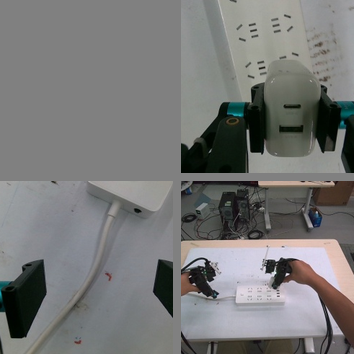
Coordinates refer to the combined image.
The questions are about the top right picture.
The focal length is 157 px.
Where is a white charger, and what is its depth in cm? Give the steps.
Location: (291, 111)
Edges: (266, 108), (318, 108)
Size in pixels = 318 - 266 = 52 px
Physical size: about 2.8 cm
Depth = focal length * physical size / size in pixels = 157 * 2.8 / 52 = 8.5 cm
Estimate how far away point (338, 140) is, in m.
0.218
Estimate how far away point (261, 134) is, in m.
0.082
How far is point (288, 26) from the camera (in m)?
0.171
